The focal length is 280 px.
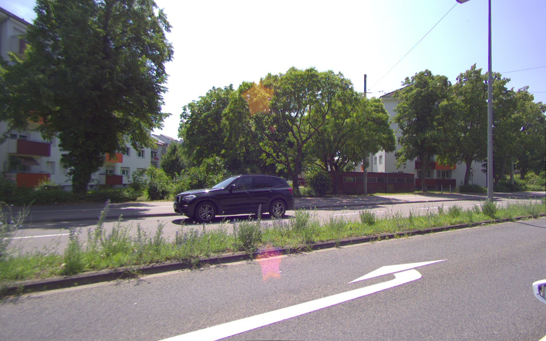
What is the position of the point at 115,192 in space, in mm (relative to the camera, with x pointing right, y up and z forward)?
(-8647, -1058, 15169)

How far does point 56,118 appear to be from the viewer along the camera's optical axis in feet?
45.6

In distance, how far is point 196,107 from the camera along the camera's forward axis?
3143cm

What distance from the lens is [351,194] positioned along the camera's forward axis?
23.5 metres

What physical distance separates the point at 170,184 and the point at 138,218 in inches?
327

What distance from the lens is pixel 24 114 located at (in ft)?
46.4

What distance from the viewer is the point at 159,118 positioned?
16.6m

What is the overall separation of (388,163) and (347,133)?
2602 centimetres

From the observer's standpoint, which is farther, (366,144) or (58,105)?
(366,144)

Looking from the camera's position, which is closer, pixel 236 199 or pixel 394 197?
pixel 236 199

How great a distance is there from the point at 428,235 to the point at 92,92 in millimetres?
14934

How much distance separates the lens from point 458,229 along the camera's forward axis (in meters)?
7.99

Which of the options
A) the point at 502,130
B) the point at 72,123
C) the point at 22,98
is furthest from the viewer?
the point at 502,130

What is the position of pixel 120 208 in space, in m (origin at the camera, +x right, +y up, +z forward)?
(-6.61, -1.46, 11.97)

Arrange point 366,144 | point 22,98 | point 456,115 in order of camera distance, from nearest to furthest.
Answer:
point 22,98
point 366,144
point 456,115

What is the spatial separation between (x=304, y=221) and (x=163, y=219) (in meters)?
5.86

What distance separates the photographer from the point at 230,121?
21.2 metres

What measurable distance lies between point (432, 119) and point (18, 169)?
1569 inches

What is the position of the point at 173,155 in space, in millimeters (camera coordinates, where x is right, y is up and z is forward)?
(-19474, 3079, 53762)

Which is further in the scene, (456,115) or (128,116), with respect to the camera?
(456,115)

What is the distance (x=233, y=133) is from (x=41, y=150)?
1837cm

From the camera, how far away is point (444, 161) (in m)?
36.3

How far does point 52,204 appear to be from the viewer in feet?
42.1
